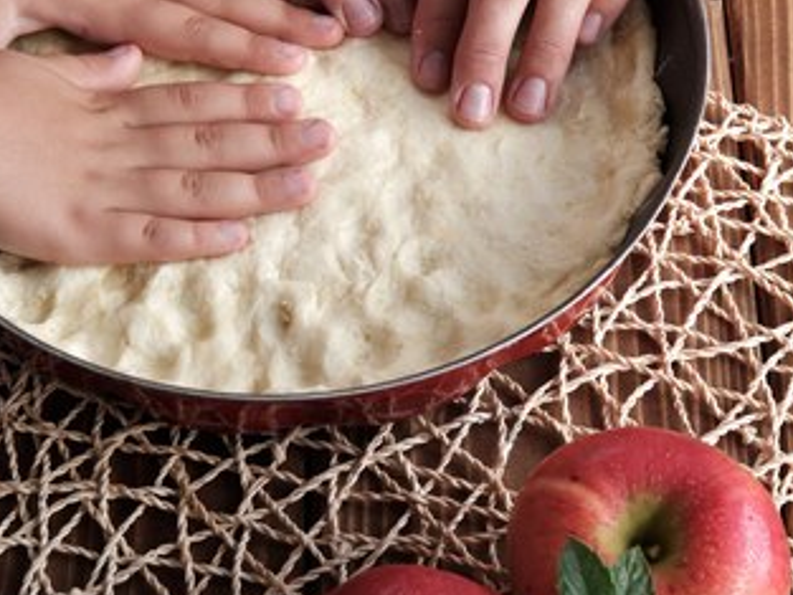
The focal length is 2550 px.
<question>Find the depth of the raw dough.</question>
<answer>Roughly 80.6 cm.</answer>
